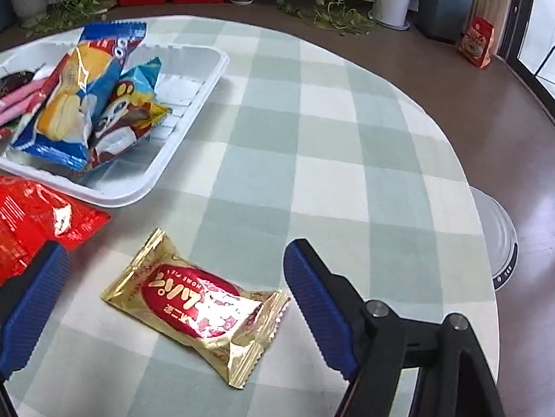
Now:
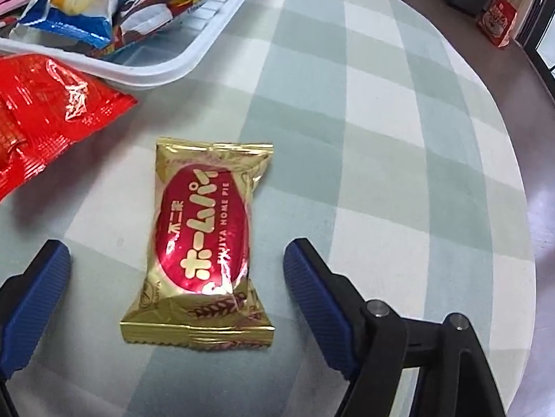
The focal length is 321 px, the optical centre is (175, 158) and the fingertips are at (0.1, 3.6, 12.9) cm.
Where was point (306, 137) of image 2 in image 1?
[254, 232]
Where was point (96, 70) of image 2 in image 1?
[76, 193]
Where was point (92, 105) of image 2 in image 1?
[75, 222]
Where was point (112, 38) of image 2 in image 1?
[89, 159]
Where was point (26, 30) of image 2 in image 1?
[19, 152]
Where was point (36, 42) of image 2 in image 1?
[27, 164]
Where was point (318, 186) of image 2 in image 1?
[264, 273]
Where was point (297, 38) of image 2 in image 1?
[253, 134]
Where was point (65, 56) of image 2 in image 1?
[51, 180]
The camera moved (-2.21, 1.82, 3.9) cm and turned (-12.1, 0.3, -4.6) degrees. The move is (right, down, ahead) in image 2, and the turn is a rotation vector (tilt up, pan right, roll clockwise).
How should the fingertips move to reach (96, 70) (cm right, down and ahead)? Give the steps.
Match in image 1: (76, 193)
Lens distortion: too large to triangulate
Depth ~ 14.0 cm
Right of the camera ~ -3.6 cm
Down from the camera ~ -4.0 cm
Offset = (right, down, depth) - fingertips = (-3.6, -4.0, 14.0) - (0.1, 3.6, 12.9) = (-3.7, -7.6, 1.1) cm
Between the fingers? no
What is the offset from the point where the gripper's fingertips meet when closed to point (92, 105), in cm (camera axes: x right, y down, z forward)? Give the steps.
Match in image 1: (75, 222)
Lens distortion: too large to triangulate
Depth ~ 13.6 cm
Right of the camera = (x - centre x) * depth / focal length = (92 - 175) * 13.6 / 321 = -3.5 cm
Down from the camera = (y - centre y) * depth / focal length = (105 - 158) * 13.6 / 321 = -2.2 cm
Offset = (right, down, depth) - fingertips = (-3.5, -2.2, 13.6) - (0.1, 3.6, 12.9) = (-3.6, -5.8, 0.7) cm
Between the fingers? no
